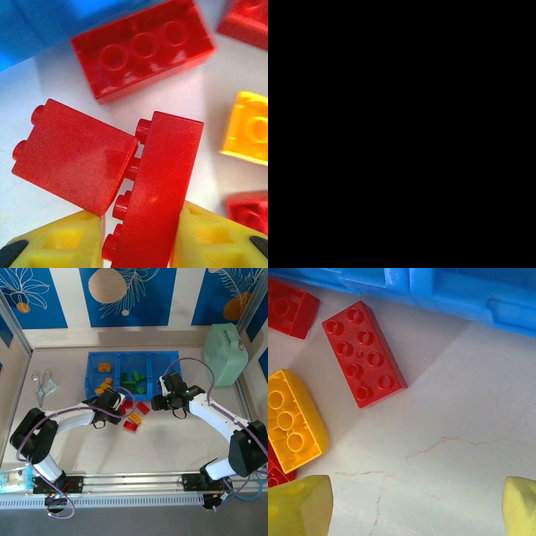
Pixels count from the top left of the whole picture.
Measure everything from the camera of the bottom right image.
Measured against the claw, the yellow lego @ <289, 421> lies left.
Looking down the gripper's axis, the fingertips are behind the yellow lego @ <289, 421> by 10.2 centimeters.
